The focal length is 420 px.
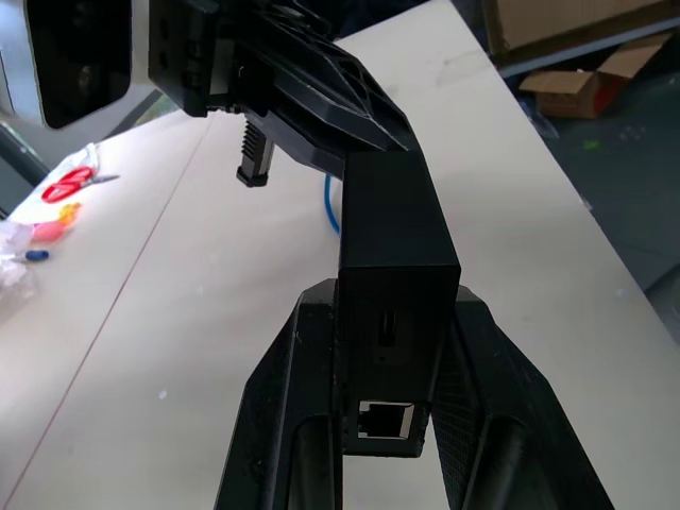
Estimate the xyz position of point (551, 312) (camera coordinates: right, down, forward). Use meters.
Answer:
(0.105, 0.027, 0.205)

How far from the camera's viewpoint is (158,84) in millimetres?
137

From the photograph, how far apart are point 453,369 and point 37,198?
783mm

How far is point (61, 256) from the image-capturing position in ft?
1.551

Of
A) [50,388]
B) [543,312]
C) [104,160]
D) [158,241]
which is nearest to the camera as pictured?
[543,312]

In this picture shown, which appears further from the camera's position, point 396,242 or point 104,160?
point 104,160

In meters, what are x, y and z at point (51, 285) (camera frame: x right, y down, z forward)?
(-0.303, 0.027, 0.432)

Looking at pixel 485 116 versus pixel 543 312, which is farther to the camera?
pixel 485 116

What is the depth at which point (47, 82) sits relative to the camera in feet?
0.365

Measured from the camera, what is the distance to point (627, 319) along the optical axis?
0.619 ft

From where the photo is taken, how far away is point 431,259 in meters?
0.070

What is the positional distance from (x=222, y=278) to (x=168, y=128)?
460mm

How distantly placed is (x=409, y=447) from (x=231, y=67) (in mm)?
120

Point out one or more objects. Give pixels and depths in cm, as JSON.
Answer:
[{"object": "small black box", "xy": [396, 278], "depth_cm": 7.0}]

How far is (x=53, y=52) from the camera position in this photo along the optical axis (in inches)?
4.28

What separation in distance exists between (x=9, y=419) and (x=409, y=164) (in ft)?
1.220

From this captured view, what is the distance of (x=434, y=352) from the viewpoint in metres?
0.078

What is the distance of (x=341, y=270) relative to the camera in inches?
2.77
